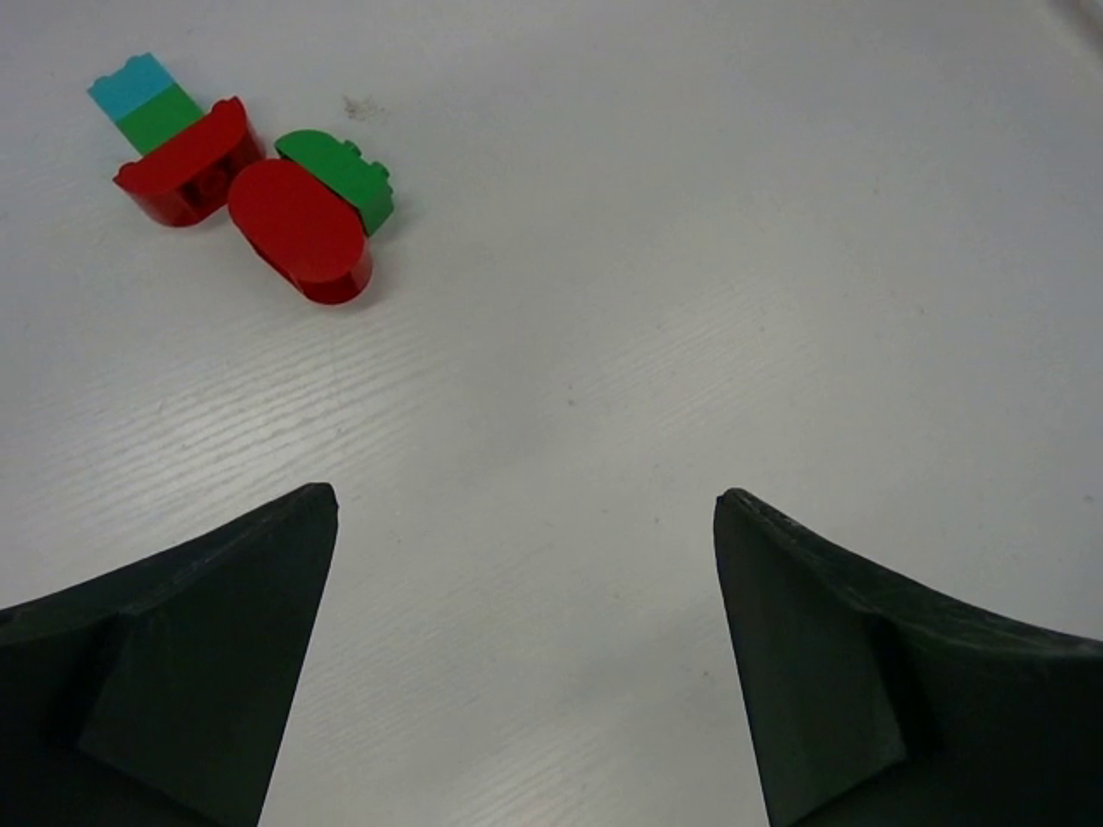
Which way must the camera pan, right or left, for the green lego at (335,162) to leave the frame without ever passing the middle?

right

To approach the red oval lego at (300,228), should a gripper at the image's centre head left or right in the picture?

left

